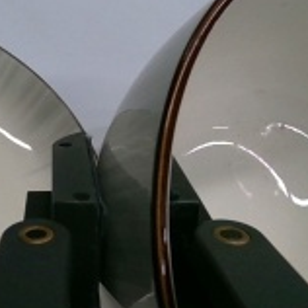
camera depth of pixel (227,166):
7 inches
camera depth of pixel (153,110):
3 inches
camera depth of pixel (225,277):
3 inches
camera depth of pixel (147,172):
3 inches
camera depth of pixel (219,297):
3 inches
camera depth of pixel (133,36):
12 inches
